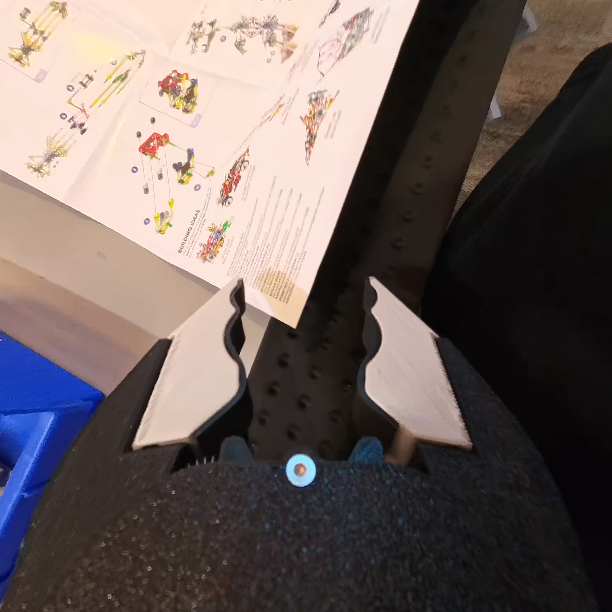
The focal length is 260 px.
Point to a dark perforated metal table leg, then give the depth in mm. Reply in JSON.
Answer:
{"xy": [420, 185], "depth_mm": 184}

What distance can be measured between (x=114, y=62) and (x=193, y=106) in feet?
0.40

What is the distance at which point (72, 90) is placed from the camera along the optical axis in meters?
0.28

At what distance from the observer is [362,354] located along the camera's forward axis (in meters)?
0.17

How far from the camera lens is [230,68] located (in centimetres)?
24.8

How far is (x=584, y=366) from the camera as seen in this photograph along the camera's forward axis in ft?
0.34

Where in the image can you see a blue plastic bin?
[30, 430]

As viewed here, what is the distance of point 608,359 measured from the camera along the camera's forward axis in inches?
3.87

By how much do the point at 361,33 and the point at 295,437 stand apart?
0.816 feet

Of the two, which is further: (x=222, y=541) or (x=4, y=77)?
(x=4, y=77)

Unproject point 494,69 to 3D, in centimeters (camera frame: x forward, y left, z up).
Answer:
(18.8, -13.8, 17.3)

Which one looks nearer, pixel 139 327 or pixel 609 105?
pixel 609 105

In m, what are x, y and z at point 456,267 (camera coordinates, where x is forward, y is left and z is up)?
(0.174, -0.102, 0.026)

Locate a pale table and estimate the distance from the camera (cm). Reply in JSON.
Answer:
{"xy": [83, 265], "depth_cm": 25.5}

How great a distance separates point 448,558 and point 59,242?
37.1cm

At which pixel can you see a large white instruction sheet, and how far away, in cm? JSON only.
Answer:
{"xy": [185, 109], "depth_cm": 25.3}

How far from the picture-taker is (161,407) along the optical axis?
0.07m

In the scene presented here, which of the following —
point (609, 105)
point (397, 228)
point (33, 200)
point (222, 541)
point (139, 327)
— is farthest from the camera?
point (33, 200)

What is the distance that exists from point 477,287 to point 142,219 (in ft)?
0.94

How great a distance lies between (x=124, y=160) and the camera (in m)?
0.26

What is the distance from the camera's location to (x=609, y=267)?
0.327 ft
